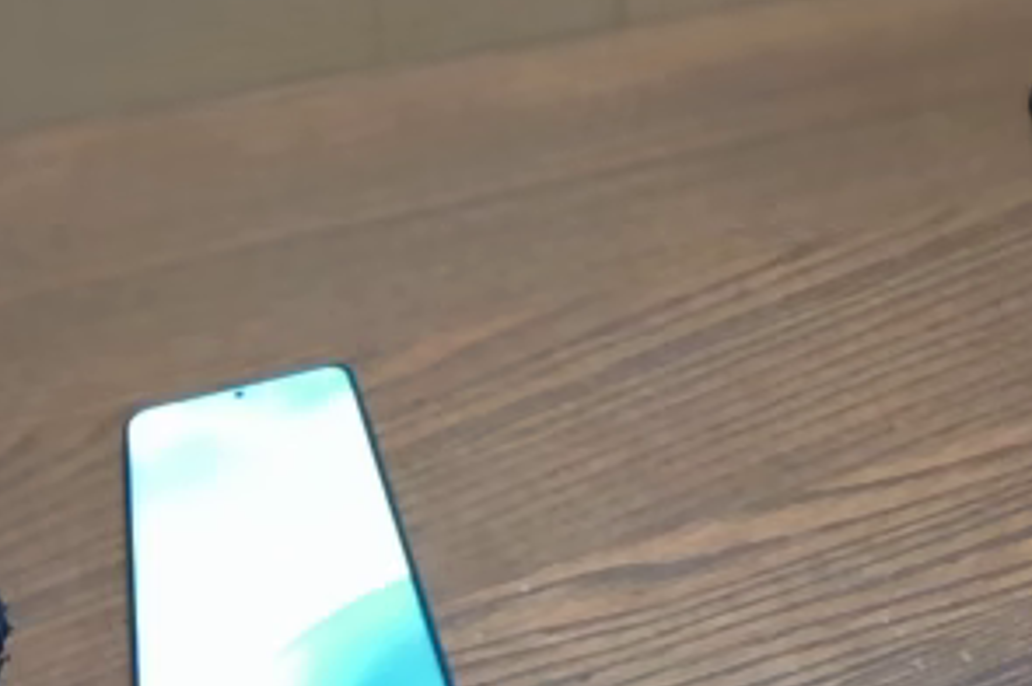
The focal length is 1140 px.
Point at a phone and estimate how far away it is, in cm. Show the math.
Pixel: (292, 677)
Opposite edges: (131, 596), (417, 585)
Size in pixels = √((417 - 131)² + (596 - 585)²) = 286 px
Actual size ≈ 7.6 cm
Distance = focal length · actual size / size in pixels = 1140 · 7.6 / 286 = 30.3 cm
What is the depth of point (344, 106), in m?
0.581
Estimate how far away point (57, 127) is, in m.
0.568
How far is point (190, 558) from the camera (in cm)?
31.1
